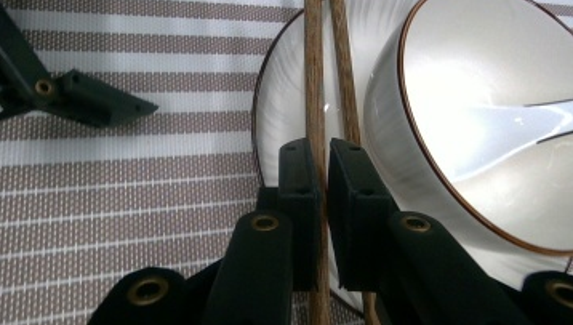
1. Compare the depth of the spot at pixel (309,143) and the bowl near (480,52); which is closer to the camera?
spot at pixel (309,143)
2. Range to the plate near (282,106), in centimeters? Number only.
17.2
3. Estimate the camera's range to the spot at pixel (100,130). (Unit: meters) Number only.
0.161
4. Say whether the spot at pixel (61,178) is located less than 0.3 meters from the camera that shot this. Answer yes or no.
yes
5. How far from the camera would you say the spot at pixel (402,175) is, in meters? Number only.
0.131
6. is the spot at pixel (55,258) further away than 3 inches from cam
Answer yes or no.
yes
